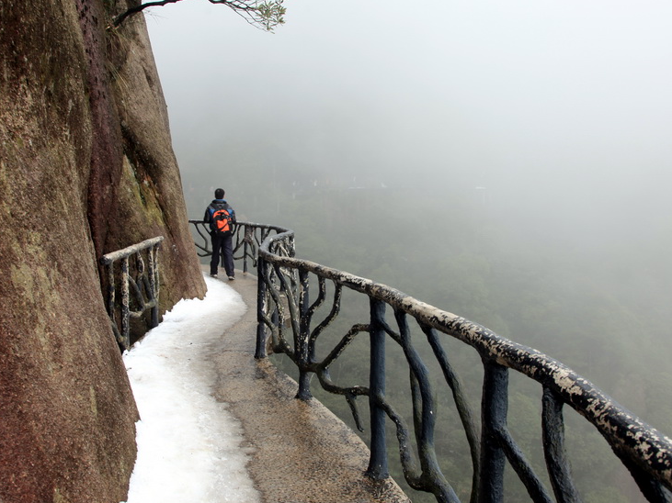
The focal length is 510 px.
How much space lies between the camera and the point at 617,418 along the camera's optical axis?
129cm

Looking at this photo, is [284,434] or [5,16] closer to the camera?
[5,16]

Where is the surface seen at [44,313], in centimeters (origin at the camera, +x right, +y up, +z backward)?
(-127, -27, -213)

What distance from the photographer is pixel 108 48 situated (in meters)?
7.00

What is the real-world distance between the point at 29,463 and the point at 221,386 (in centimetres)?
276

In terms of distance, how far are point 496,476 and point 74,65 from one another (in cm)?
319

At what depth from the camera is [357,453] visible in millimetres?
3330

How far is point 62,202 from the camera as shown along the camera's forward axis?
8.34 feet

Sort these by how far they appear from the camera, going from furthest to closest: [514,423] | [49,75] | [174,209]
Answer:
[514,423] → [174,209] → [49,75]

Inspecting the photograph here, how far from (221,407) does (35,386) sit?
2.23m

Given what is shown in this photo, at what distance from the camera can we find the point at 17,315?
1.93 meters

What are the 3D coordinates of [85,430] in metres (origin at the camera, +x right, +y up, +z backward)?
(-1.15, -0.83, -2.27)

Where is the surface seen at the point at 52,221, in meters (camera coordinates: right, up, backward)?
(-1.36, 0.14, -2.38)

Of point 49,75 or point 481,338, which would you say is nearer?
point 481,338

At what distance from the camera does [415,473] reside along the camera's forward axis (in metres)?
2.54

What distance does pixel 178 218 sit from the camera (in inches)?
346

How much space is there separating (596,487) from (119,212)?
47.9 meters

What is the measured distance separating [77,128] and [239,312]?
512cm

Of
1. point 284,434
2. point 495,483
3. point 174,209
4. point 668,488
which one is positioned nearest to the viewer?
point 668,488

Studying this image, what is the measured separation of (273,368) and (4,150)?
3502 millimetres

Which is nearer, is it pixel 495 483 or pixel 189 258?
pixel 495 483

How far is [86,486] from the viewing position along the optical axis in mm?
2123

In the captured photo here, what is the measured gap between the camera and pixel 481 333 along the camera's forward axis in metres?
1.91
